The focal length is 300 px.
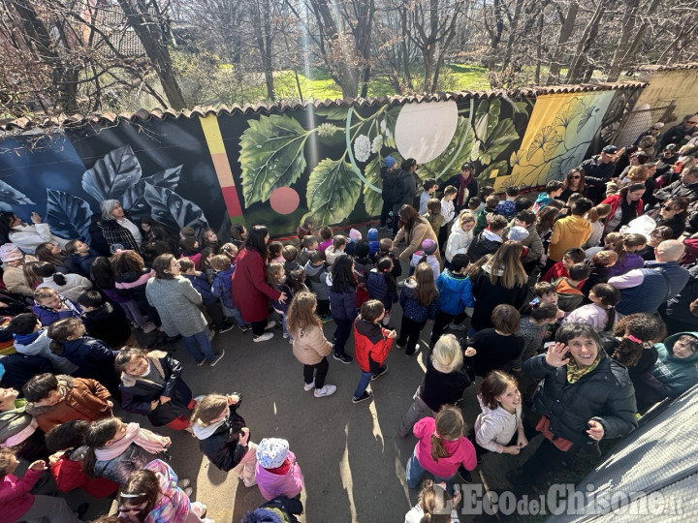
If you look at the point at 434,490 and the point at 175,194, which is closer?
the point at 434,490

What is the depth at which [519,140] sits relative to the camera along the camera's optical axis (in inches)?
308

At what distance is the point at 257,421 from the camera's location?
149 inches

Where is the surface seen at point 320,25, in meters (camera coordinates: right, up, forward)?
(-1.24, 10.23, 12.85)

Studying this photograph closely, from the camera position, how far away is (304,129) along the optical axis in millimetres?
6109

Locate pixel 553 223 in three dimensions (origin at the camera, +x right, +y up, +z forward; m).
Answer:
(3.28, 0.62, 4.77)

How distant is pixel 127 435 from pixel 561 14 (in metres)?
17.9

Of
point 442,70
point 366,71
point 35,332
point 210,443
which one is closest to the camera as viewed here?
point 210,443

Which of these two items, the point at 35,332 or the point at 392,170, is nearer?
the point at 35,332

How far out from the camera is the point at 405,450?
3.43 m

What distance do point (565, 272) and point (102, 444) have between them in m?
5.23

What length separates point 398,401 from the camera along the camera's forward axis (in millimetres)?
3934

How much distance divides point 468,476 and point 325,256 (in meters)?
3.18

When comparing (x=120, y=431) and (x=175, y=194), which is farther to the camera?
(x=175, y=194)

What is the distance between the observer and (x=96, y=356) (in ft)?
10.4

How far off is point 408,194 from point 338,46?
29.4 ft

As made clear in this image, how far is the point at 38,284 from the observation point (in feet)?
13.5

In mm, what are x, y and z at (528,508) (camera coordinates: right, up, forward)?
(1767, -2434, 2914)

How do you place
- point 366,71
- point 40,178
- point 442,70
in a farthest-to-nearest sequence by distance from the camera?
point 442,70, point 366,71, point 40,178

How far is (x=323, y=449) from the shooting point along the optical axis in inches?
137

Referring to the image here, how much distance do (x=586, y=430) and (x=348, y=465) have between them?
2326 mm

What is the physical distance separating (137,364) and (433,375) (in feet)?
9.22

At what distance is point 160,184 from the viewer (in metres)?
5.66
